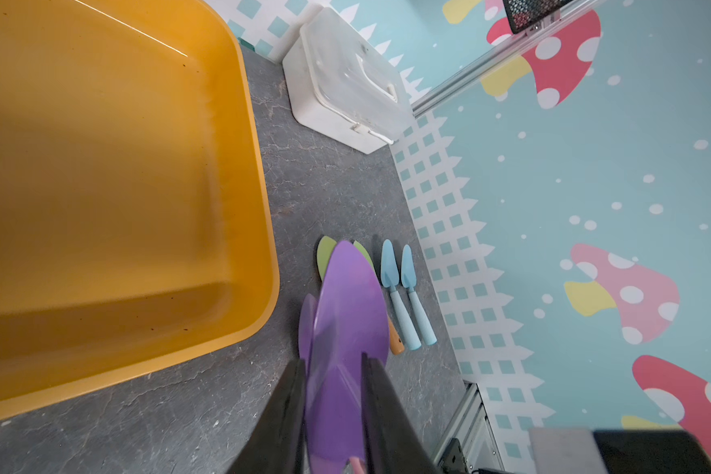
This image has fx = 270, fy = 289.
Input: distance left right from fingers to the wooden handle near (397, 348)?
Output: To line the gripper up with the wooden handle near (397, 348), it needs to move 11.3cm to the right.
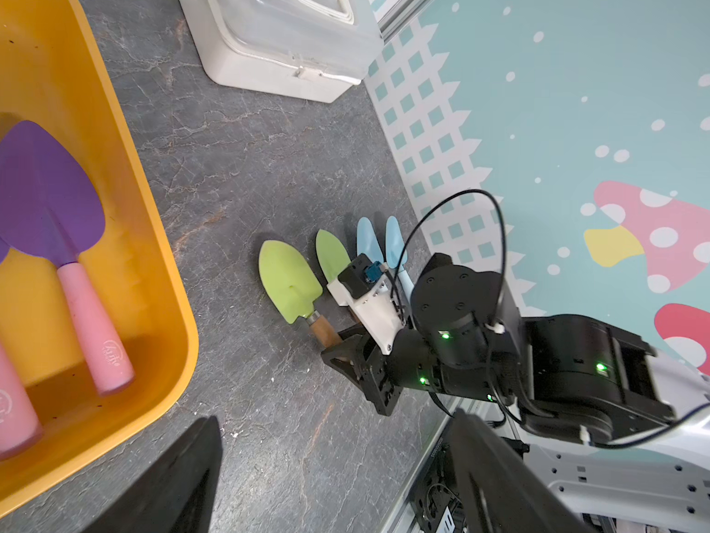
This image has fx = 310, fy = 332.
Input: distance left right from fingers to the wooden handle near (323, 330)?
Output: To line the gripper up with the wooden handle near (323, 330), it needs to move 1.1cm to the left.
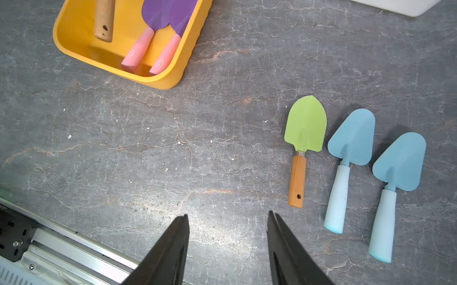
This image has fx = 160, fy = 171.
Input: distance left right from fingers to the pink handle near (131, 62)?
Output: To line the gripper up with the pink handle near (131, 62), it needs to move 18.4cm to the left.
